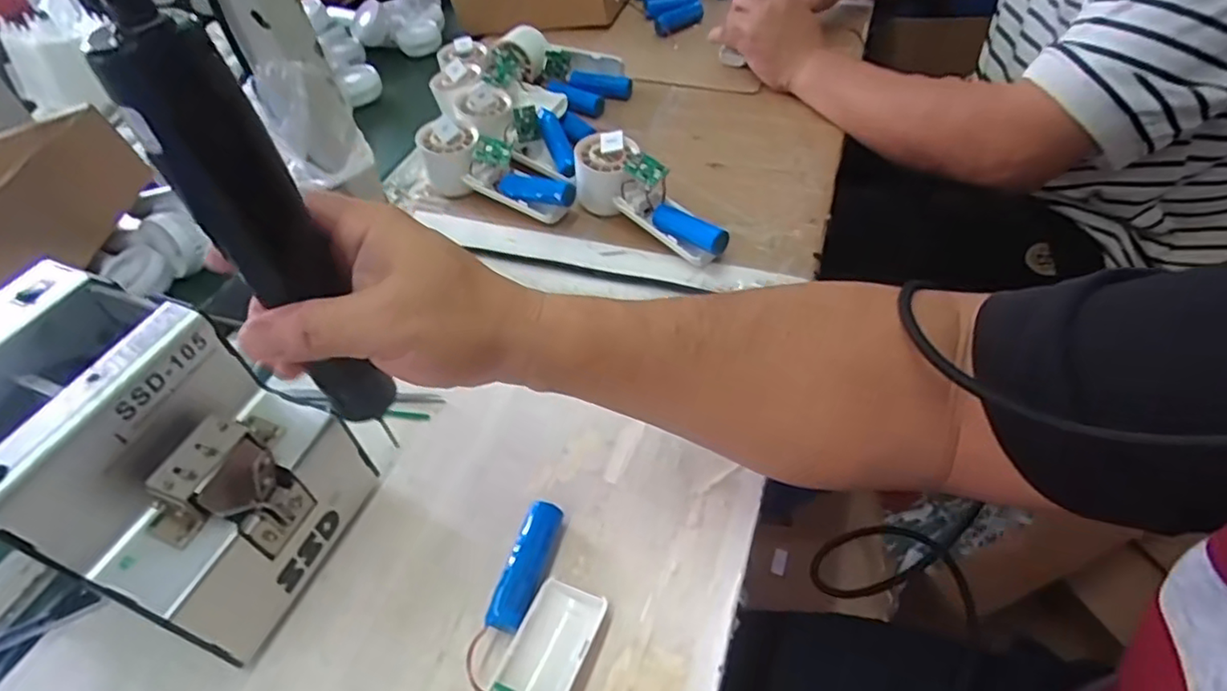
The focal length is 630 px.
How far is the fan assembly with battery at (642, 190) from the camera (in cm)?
54.5
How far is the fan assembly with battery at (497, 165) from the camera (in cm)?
58.7
